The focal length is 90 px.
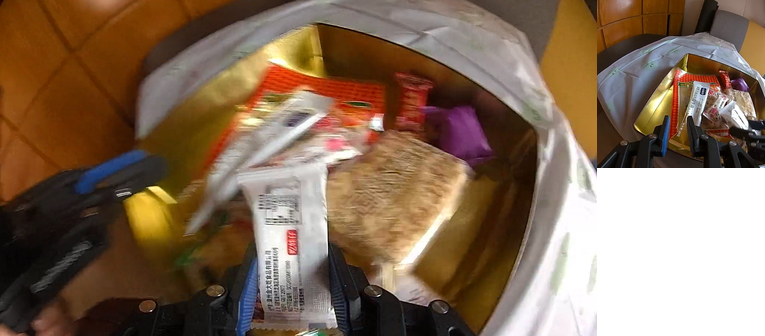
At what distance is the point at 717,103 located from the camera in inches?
7.15

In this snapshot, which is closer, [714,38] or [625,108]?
[625,108]

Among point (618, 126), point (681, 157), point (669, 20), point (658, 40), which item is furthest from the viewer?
point (669, 20)

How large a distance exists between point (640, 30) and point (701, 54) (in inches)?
25.60

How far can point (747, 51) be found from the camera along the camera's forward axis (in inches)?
29.66

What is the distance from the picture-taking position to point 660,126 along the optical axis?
91 millimetres

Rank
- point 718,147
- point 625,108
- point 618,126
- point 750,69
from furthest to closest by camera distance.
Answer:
point 750,69 → point 625,108 → point 618,126 → point 718,147

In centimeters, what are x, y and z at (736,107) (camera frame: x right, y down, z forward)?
(11.2, 4.3, 15.9)

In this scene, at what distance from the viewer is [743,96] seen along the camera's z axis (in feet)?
0.669

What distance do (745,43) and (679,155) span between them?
3.456ft

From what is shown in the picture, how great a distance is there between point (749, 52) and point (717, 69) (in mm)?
793

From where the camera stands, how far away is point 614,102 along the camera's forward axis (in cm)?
19.4

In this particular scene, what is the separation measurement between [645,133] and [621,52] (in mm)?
437

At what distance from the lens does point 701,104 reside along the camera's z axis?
18.9 cm

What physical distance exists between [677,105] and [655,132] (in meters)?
0.120

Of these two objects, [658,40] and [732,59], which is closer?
[732,59]

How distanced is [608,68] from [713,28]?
100.1cm

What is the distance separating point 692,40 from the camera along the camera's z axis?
0.557 m

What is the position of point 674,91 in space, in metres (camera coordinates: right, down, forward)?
(-0.015, 0.019, 0.231)

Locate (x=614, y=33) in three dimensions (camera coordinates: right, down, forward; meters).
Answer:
(-0.482, -0.391, 0.489)

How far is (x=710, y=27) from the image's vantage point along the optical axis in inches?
36.12

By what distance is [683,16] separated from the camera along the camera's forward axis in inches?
45.09

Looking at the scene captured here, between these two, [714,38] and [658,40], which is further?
[714,38]
